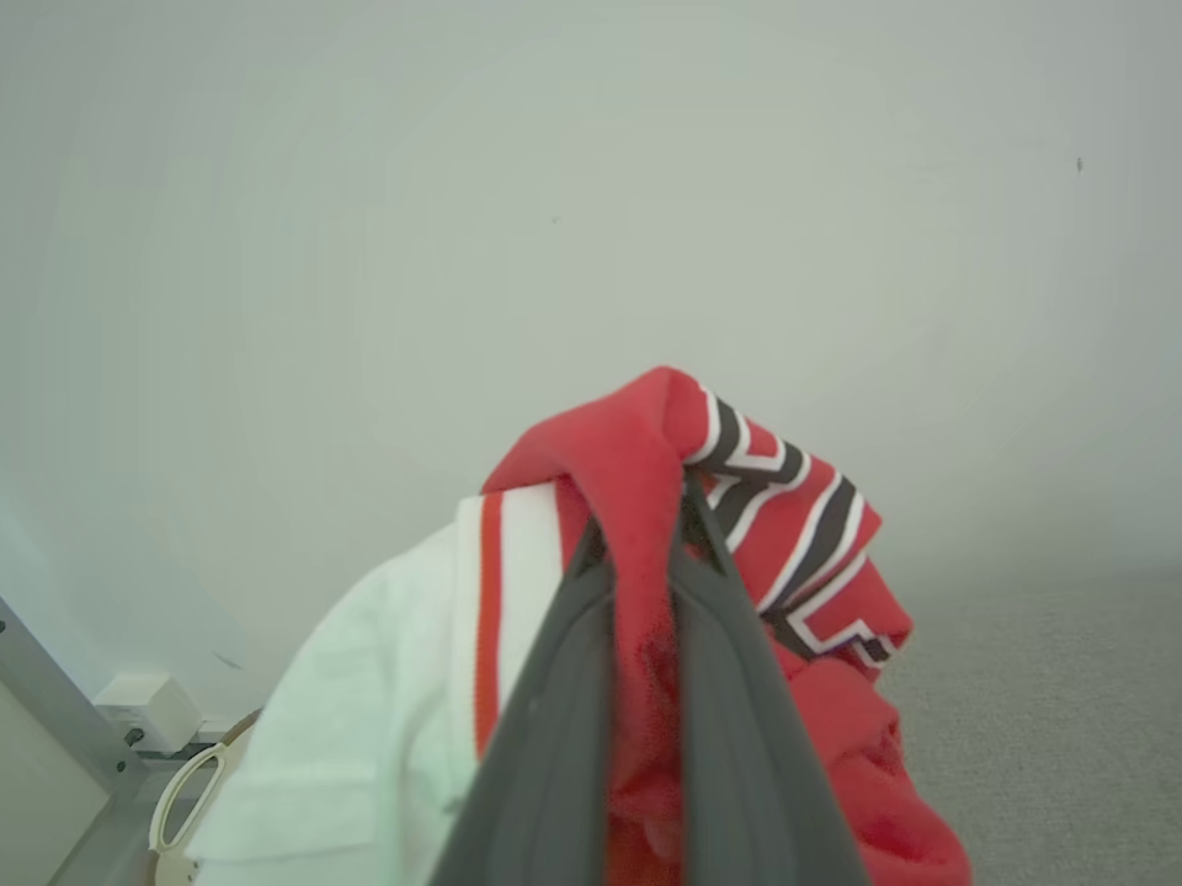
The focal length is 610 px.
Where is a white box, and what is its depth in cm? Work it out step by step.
Position in the image: (148, 708)
Endpoints: (120, 674), (182, 747)
Apparent size = √((182 - 120)² + (747 - 674)²) = 96 px
True size ≈ 10.2 cm
Distance from the camera = focal length · true size / apparent size = 610 · 10.2 / 96 = 64.8 cm
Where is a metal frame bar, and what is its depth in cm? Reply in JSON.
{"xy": [25, 666], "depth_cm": 55.6}
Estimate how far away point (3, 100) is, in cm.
39.5
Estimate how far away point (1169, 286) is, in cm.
37.0
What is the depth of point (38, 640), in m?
0.61
